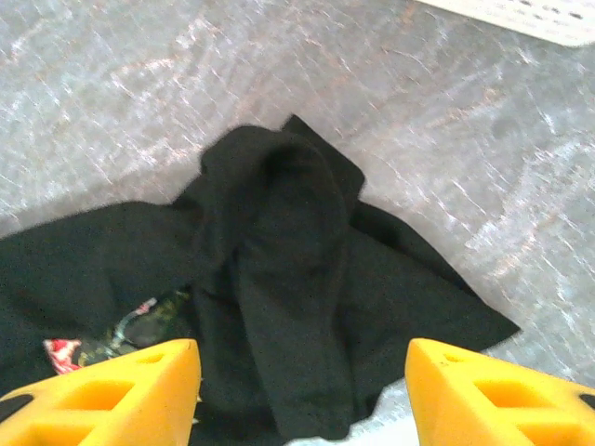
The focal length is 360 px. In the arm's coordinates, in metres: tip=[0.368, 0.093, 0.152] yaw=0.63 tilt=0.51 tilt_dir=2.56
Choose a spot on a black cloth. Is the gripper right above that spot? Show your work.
Black cloth: at (314, 287)
Where the gripper would land: (339, 289)
Error right in the picture: about -0.014 m
Error up in the picture: about 0.001 m
Picture right, in the arm's axes = (cos(yaw), sin(yaw)) = (cos(0.63), sin(0.63)) = (0.808, 0.589)
Picture up, in the arm's axes = (-sin(yaw), cos(yaw)) = (-0.589, 0.808)
Move = error right * picture right + error up * picture up = -0.014 * (0.808, 0.589) + 0.001 * (-0.589, 0.808) = (-0.012, -0.007) m
New position = tip + move = (0.368, 0.093) + (-0.012, -0.007) = (0.356, 0.086) m
Length of the move = sqrt((-0.012)^2 + (-0.007)^2) = 0.014 m
Lined up (within 0.02 m)? 0.014 < 0.02, so yes
